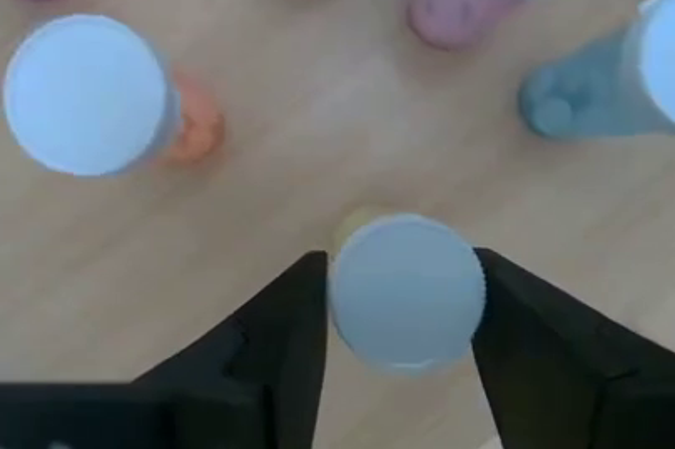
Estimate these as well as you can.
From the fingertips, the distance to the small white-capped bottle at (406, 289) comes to 0.02 m.
